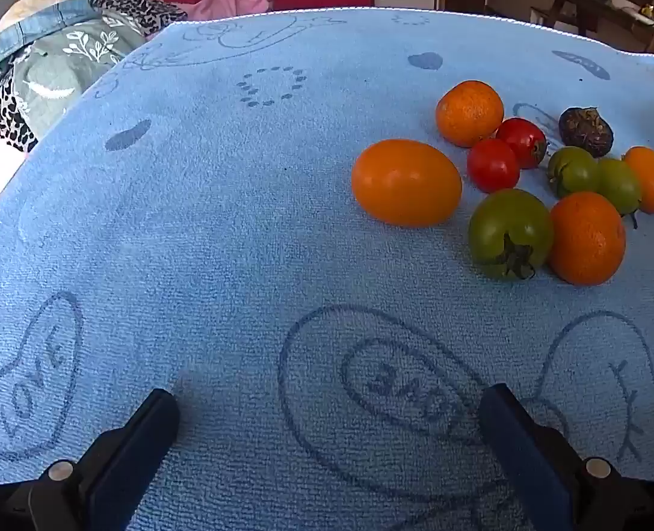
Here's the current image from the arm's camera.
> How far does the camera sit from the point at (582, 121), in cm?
18.0 centimeters
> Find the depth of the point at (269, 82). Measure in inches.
9.7 inches
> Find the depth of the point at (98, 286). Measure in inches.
5.5 inches
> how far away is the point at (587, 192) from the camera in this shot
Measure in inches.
4.8 inches
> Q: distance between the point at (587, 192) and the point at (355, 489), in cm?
13.9 centimeters
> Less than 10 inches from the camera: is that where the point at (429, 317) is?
Yes
